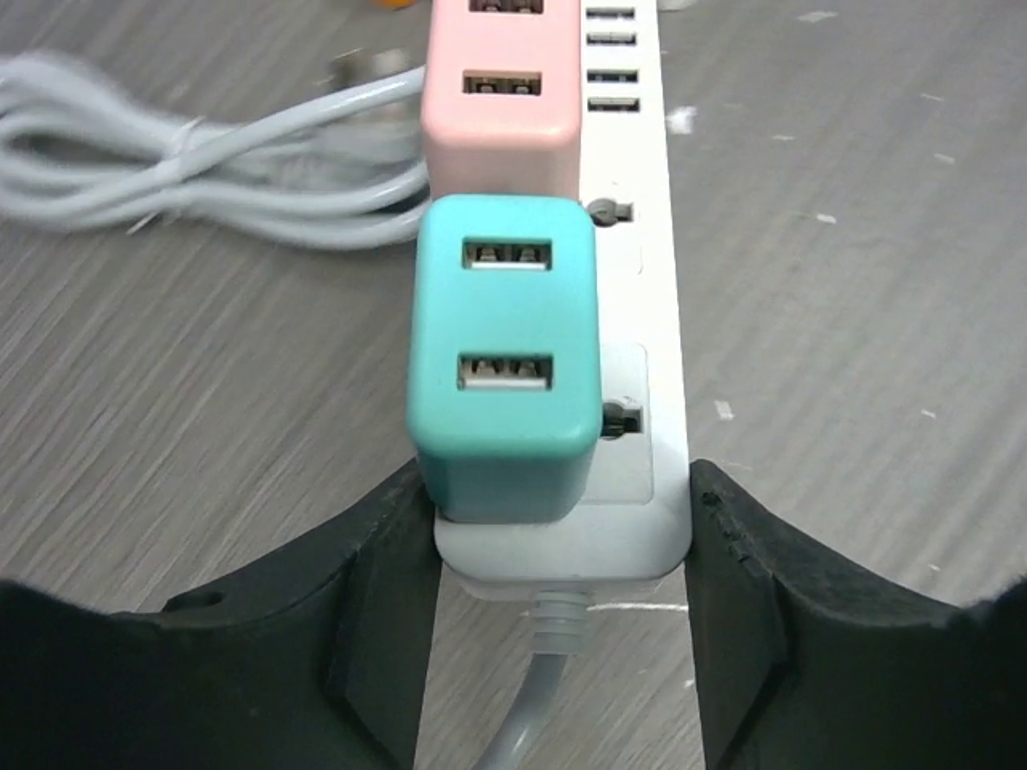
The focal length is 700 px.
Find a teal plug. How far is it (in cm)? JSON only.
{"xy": [504, 360], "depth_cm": 10.0}
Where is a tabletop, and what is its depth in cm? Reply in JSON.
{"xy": [936, 289], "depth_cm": 24.4}
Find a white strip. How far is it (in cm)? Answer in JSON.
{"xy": [637, 321], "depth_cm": 14.7}
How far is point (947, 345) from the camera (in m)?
0.24
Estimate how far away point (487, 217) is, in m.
0.10
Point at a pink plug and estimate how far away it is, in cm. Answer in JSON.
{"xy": [501, 89], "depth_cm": 11.1}
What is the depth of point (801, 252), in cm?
24.5
